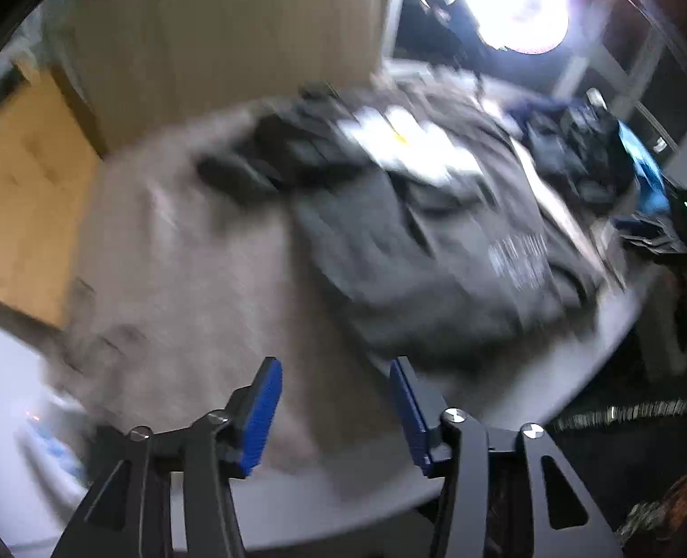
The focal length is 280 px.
### I'm trying to figure out if the point at [416, 440] or the point at [318, 284] is closer to the camera. Which? Answer in a sentence.
In the comparison between the point at [416, 440] and the point at [318, 284], the closer to the camera is the point at [416, 440].

### I'm trying to figure out if the point at [486, 301] or the point at [551, 152] is closer to the camera. Which? Answer in a sentence.
In the comparison between the point at [486, 301] and the point at [551, 152], the closer to the camera is the point at [486, 301].

### Give the depth of the point at [484, 160] relative to the camera. [centimeters] Answer in a sentence.
The depth of the point at [484, 160] is 38.8 cm.

### Guess how far the point at [194, 127] is from the lens. [centimeters] Answer in a sentence.
The depth at the point at [194, 127] is 38.8 cm.

### Checking: how far is the point at [185, 132] from my camera right now? [centimeters] Answer in a sentence.
Relative to the camera, the point at [185, 132] sits at a depth of 37.9 cm.

### distance from the point at [484, 160] to the point at [551, 152]? [centimeters] Answer in a sentence.
The point at [551, 152] lies at a distance from the point at [484, 160] of about 18.9 cm.

